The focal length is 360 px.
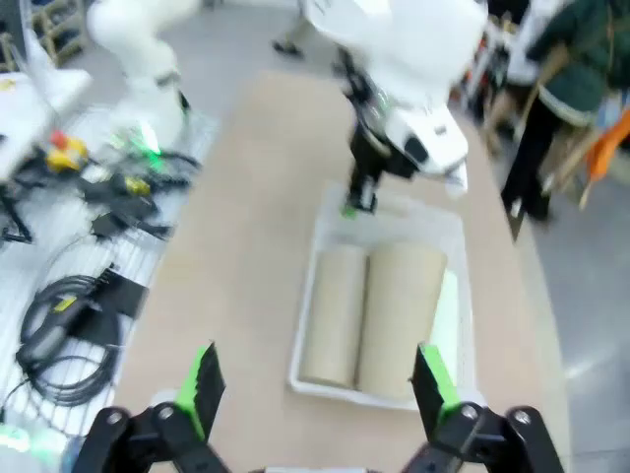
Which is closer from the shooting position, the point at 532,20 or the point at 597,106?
the point at 597,106

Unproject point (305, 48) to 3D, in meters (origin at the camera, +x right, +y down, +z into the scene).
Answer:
(-0.095, -1.751, 2.780)

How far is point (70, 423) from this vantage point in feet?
1.389

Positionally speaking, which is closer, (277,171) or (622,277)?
(277,171)

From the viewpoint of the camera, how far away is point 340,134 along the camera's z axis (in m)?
0.697

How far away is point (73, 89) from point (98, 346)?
0.784 metres

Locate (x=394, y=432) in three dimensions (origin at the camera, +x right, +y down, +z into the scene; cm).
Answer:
(9.5, 22.2, 38.9)

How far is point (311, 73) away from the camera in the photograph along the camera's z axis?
2.531 metres

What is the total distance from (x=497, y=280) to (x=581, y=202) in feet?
8.415

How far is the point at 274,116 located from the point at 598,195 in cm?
327.3

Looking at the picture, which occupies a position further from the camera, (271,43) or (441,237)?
(271,43)

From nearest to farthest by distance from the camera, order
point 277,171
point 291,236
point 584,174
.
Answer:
1. point 291,236
2. point 277,171
3. point 584,174

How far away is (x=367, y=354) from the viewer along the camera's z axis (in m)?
0.348

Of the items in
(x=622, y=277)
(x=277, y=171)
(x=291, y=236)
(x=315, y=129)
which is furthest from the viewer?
(x=622, y=277)

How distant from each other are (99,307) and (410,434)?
526 mm

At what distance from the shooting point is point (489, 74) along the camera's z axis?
2419 millimetres

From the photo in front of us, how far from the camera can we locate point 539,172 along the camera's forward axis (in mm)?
1979

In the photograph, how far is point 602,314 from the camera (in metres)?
1.744

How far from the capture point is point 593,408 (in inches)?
53.21

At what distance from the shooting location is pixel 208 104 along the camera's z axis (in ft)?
6.842

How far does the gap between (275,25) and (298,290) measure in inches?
135.05

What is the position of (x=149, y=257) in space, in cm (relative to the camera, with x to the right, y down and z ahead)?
(-31.5, 1.6, 62.2)

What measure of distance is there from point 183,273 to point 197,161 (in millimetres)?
384
